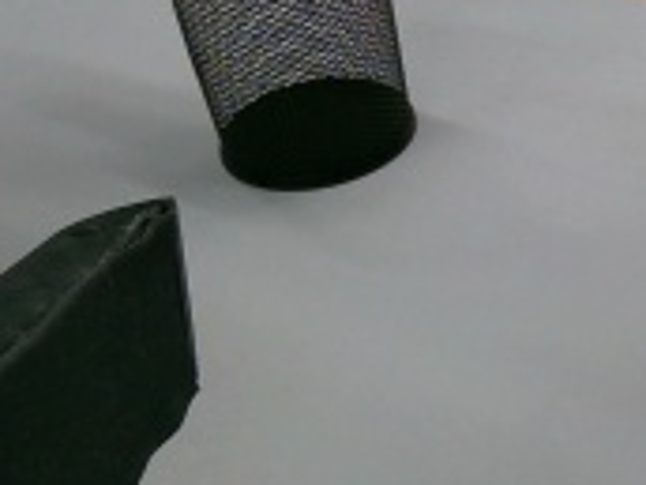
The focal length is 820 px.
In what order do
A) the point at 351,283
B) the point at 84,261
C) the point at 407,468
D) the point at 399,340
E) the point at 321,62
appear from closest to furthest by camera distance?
the point at 84,261
the point at 407,468
the point at 399,340
the point at 351,283
the point at 321,62

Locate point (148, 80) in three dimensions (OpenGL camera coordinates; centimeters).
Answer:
(-8.6, 8.3, -43.5)

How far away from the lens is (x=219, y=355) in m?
0.262

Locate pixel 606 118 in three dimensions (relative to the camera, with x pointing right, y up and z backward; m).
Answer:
(0.117, 0.051, -0.323)

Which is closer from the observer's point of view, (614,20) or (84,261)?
(84,261)

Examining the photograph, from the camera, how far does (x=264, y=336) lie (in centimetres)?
26.4

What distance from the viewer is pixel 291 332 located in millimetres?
263

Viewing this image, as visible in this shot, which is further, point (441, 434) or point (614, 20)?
point (614, 20)

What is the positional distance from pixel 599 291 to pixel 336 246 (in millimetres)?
94

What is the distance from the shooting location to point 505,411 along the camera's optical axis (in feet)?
0.718

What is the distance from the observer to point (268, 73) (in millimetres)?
299

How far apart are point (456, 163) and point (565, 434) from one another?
0.138 meters

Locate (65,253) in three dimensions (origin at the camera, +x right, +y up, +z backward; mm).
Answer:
(-23, -1, -83)

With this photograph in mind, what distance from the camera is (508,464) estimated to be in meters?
0.205

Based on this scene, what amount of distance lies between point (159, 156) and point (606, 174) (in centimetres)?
18.9

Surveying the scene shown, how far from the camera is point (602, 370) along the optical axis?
221 mm

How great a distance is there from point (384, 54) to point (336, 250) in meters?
0.080

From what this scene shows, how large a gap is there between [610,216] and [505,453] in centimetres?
10.4

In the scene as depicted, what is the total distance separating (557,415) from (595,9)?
10.81 inches

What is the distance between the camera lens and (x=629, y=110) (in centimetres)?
32.5

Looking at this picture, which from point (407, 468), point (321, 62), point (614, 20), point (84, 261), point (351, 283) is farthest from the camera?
point (614, 20)

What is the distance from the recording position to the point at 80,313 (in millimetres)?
77

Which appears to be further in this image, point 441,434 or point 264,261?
point 264,261
